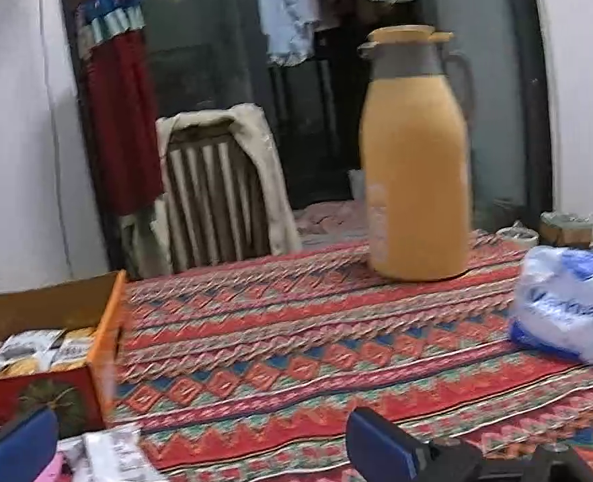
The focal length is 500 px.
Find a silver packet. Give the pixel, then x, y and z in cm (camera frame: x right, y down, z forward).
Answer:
(114,465), at (-11.5, 14.6, 28.4)

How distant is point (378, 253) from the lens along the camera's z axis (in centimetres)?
63.0

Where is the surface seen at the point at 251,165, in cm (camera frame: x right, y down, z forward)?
(-14.6, -25.5, 167.3)

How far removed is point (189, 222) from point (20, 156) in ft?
2.521

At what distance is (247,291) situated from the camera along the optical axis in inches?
24.64

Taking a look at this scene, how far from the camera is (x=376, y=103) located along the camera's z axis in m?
0.596

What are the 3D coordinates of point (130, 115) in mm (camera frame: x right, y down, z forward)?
(-496, -394, 1440)

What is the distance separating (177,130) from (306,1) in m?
1.367

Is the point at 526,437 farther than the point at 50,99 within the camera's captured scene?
No

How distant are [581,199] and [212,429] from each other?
2.717m

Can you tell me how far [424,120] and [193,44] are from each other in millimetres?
1658

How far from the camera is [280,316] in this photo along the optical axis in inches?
21.39

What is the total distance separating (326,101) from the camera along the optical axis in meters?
3.566

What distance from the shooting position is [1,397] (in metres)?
0.311

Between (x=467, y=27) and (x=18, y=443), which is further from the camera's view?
(x=467, y=27)

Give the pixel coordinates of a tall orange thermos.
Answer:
(414,159)

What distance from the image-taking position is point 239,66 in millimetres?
2018

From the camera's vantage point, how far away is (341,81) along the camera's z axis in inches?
140.22

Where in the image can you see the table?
(303, 334)

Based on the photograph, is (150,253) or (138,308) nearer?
(138,308)
